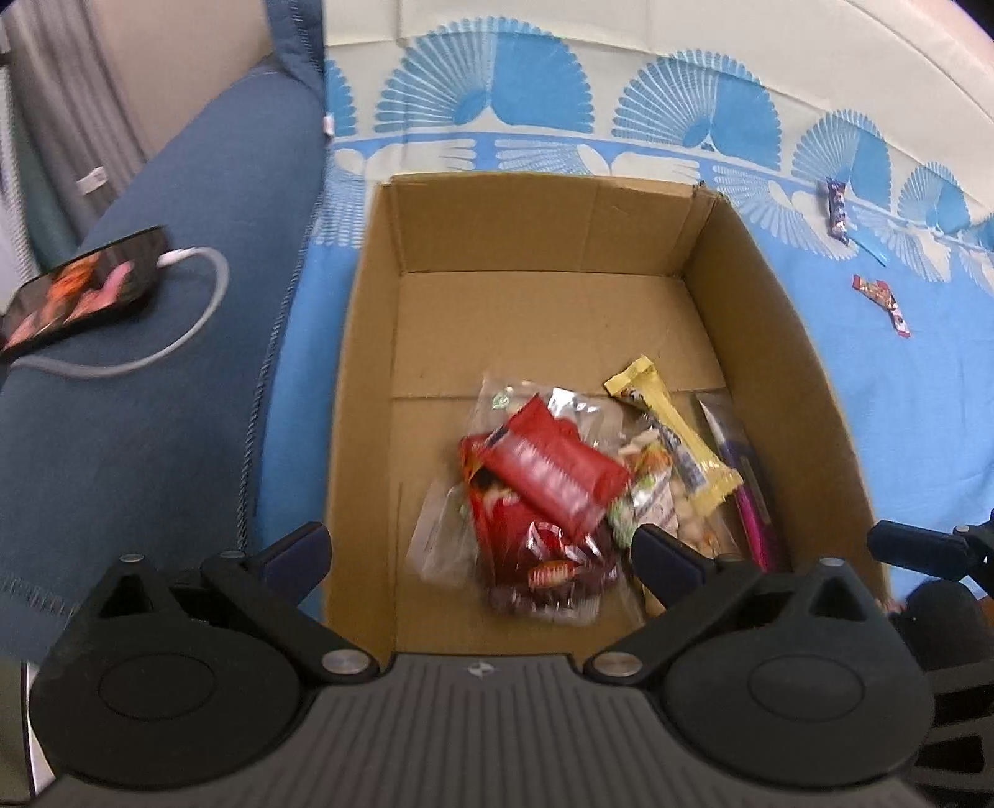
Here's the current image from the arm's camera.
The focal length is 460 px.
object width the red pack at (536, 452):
0.050 meters.
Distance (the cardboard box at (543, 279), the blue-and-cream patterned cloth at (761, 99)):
0.472 meters.
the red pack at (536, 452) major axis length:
0.079 meters.
